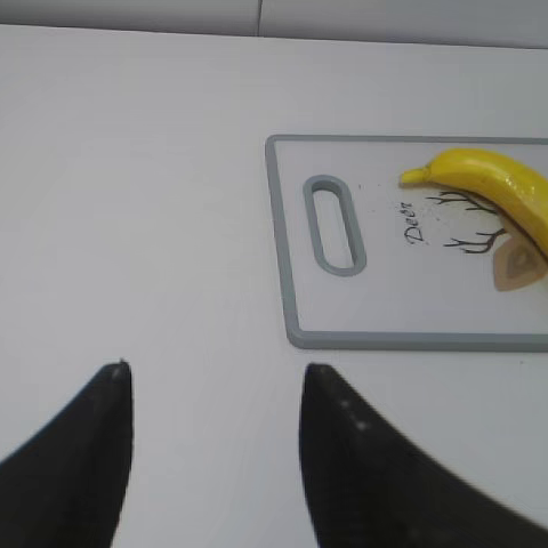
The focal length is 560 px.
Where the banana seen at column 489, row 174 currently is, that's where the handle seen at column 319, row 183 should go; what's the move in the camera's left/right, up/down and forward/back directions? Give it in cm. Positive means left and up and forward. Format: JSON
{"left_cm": -13.0, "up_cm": 0.2, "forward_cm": -3.6}
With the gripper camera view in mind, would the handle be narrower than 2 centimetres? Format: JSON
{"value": false}
